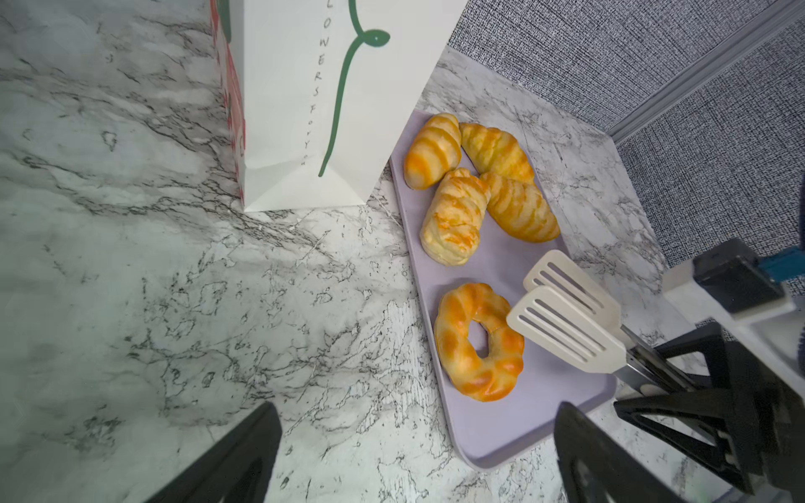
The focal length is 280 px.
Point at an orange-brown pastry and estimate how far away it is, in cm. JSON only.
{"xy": [434, 152], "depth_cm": 32.0}
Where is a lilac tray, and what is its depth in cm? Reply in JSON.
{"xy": [499, 428], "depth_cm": 27.0}
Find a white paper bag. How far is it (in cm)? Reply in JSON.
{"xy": [311, 58], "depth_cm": 14.7}
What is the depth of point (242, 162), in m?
0.196
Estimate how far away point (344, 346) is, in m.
0.231
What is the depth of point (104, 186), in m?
0.194
